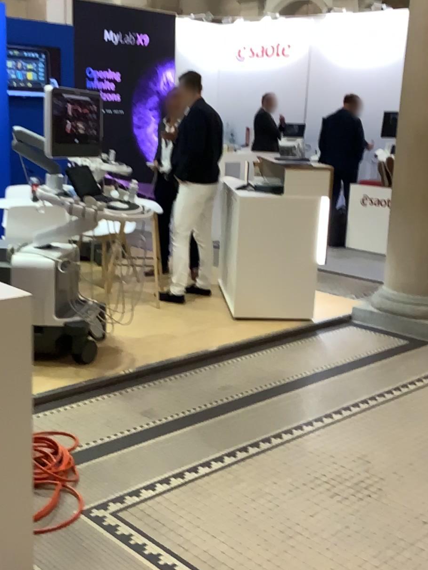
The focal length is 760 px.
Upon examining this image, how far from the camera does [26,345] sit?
2208 millimetres

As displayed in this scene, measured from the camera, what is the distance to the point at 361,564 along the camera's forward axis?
2.62 metres

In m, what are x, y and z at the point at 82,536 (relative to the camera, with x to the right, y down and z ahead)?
(-0.47, 0.90, 2.71)

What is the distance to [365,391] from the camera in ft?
14.0

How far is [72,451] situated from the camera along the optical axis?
3.37m

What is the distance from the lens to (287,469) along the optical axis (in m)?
3.31

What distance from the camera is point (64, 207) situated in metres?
4.41

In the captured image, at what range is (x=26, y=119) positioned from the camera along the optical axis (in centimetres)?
403

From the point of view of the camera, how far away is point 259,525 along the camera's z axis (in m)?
2.84

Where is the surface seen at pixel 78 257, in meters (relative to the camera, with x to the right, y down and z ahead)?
(-0.83, -0.17, 4.63)

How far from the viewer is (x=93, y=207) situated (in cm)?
455

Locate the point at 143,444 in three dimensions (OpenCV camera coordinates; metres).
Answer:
(-0.33, 0.74, 3.50)
